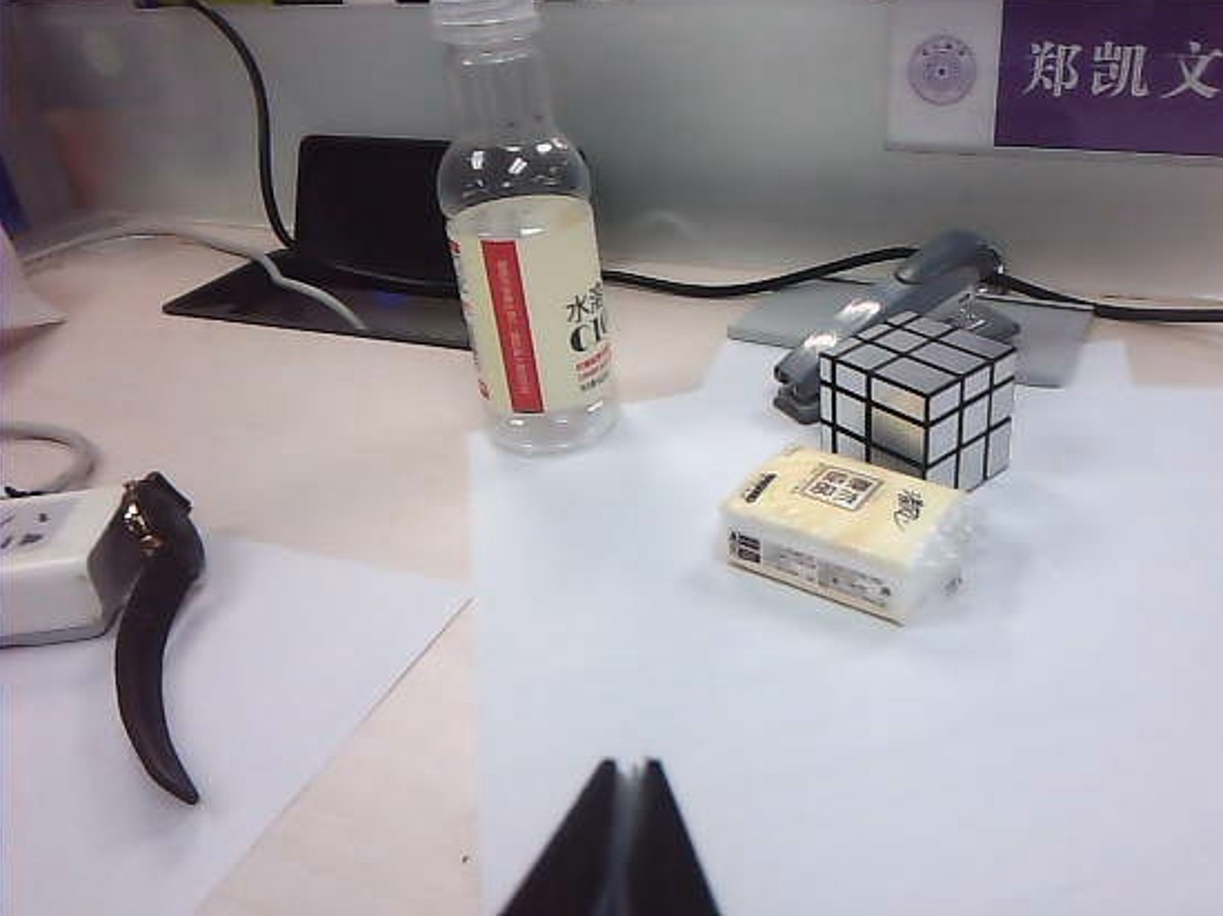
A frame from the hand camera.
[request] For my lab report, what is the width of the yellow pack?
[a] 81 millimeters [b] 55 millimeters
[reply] b
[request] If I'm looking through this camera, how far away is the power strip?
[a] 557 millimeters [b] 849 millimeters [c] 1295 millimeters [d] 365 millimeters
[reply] d
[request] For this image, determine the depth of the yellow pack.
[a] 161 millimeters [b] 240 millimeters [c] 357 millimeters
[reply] c
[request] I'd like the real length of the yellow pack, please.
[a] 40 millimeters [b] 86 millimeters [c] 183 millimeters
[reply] b
